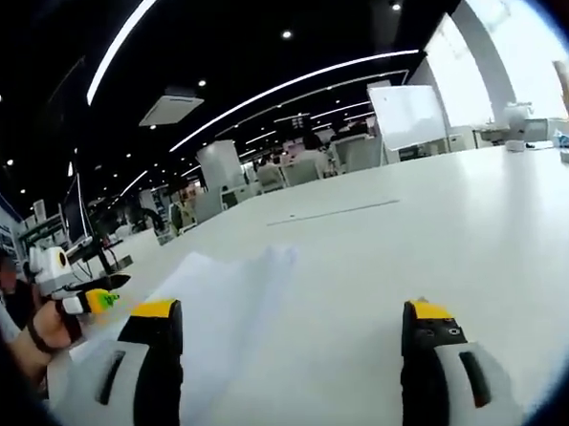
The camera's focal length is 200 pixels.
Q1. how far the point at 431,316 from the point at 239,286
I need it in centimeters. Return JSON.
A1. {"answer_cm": 21.6}

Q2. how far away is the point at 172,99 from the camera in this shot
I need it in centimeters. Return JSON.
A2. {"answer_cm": 242.1}

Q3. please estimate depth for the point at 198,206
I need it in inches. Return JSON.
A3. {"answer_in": 102.1}

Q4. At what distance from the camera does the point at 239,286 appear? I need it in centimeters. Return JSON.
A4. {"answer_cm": 23.5}

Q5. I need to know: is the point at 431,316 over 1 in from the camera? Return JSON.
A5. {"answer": true}

